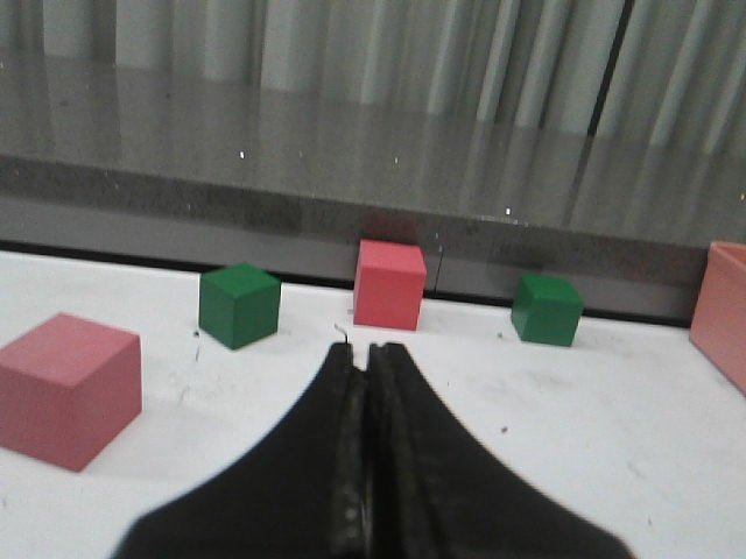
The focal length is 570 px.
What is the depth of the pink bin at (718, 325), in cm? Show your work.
Real size ≈ 12.1 cm
Edge pixels: (718, 242), (718, 367)
Size in the image = 367 - 242 = 125 px
Distance from the camera = focal length * real size / size in the image = 570 * 12.1 / 125 = 55.2 cm
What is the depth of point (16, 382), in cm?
31.7
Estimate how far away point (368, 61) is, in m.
1.122
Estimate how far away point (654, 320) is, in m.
0.622
